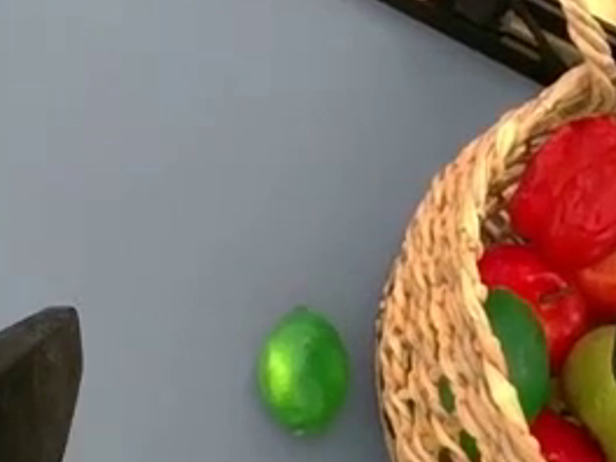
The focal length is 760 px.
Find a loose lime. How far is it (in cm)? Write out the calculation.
Position in the image: (306, 369)
Opposite edges: (304, 306), (304, 435)
Size in the image = 435 - 306 = 129 px
Physical size ≈ 7.0 cm
Distance = focal length * physical size / size in the image = 760 * 7.0 / 129 = 41.2 cm
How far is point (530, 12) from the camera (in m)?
0.566
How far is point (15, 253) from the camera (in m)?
0.442
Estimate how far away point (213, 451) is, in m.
0.419
